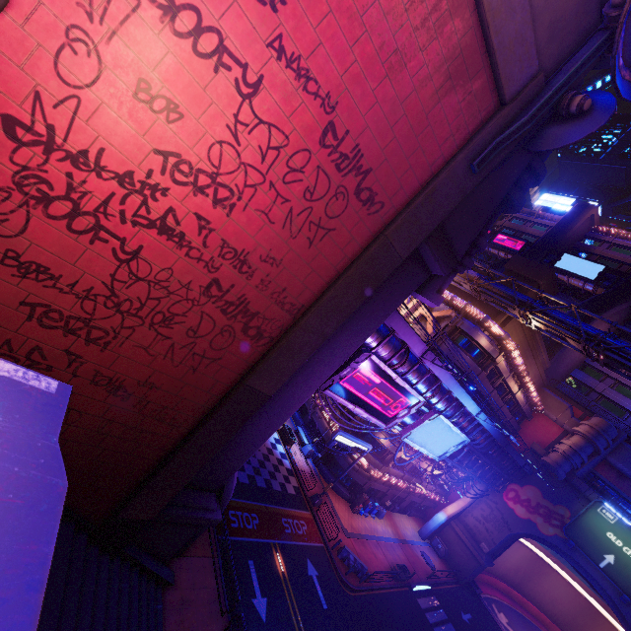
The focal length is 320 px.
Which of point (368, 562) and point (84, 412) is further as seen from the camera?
point (368, 562)

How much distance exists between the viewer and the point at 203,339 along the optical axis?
29.1 feet

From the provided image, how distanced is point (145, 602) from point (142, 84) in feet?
55.0

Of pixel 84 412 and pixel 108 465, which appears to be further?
pixel 108 465

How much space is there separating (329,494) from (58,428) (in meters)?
32.2

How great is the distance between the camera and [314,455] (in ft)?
112

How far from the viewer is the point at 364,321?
1242 cm

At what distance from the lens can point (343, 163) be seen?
808 cm

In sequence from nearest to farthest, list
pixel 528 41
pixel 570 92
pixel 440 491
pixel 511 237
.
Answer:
1. pixel 528 41
2. pixel 570 92
3. pixel 440 491
4. pixel 511 237

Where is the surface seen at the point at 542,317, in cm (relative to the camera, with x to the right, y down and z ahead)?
(1778, 19, 2469)

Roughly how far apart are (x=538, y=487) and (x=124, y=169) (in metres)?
50.6

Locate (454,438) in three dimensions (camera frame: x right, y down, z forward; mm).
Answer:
(10407, 9222, 23703)

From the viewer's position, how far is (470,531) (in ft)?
132

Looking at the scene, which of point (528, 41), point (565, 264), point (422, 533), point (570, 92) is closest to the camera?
point (528, 41)

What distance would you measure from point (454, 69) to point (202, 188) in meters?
7.07

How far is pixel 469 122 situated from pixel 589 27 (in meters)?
4.89

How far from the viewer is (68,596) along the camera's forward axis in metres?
8.80

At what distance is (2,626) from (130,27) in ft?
25.7

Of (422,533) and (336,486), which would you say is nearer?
(336,486)

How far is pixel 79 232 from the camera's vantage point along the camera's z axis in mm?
6484

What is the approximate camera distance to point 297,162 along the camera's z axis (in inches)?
299

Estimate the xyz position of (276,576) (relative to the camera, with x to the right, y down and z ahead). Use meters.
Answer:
(-2.34, 15.65, 18.94)

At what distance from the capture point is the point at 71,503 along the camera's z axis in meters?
9.73
